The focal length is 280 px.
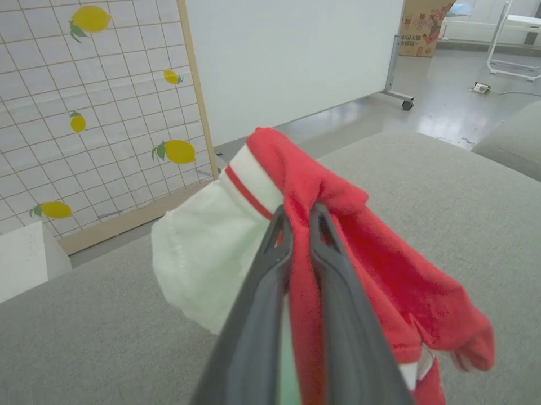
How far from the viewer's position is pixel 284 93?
1.192m

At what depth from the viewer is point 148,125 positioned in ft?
2.453

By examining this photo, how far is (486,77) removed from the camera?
197.8cm

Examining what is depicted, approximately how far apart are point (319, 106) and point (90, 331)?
1328 millimetres

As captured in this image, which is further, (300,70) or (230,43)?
(300,70)

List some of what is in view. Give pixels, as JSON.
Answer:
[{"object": "white sleeve", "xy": [195, 270]}]

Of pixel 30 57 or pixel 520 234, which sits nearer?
pixel 520 234

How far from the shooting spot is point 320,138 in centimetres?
136.2

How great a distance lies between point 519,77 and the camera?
1.997m

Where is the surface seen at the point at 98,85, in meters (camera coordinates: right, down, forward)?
(-0.391, -0.269, 0.637)

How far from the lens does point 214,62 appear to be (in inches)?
37.34

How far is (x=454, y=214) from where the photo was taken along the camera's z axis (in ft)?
1.188

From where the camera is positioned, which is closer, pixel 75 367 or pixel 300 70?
pixel 75 367

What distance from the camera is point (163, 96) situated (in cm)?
73.1

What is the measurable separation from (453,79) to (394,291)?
8.018ft

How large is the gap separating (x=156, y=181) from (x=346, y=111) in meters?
1.193

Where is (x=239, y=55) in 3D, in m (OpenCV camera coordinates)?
(-0.112, -0.537, 0.986)
